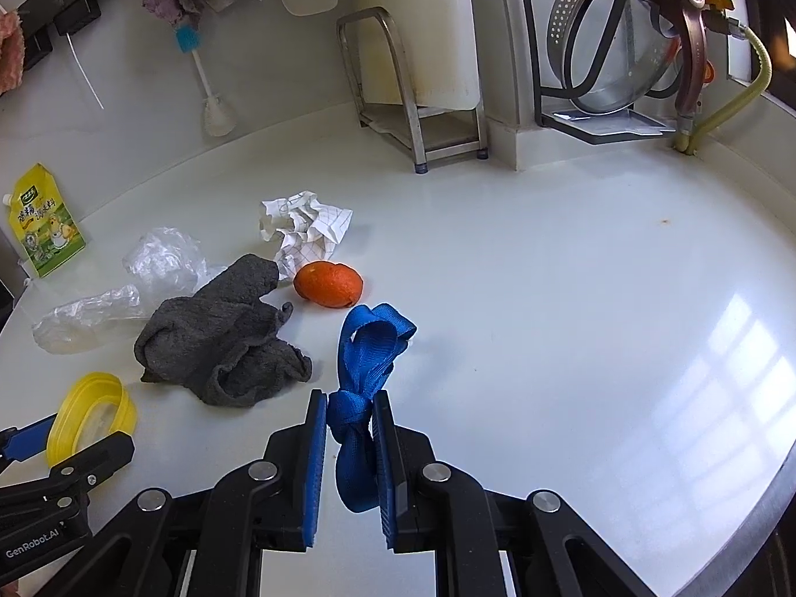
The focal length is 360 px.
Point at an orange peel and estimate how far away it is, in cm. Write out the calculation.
Location: (329, 284)
Endpoints: (293, 278), (362, 291)
Apparent size = sqrt((362 - 293)^2 + (291 - 278)^2) = 70 px
Actual size: about 4.3 cm
Distance = focal length * actual size / apparent size = 360 * 4.3 / 70 = 22.1 cm
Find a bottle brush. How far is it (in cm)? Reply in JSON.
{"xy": [206, 83], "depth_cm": 38.3}
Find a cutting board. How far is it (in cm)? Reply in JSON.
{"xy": [440, 32], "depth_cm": 18.2}
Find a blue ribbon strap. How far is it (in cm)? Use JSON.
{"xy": [366, 358], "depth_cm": 12.2}
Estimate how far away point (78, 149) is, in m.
0.39
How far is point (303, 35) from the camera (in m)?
0.37
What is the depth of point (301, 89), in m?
0.43
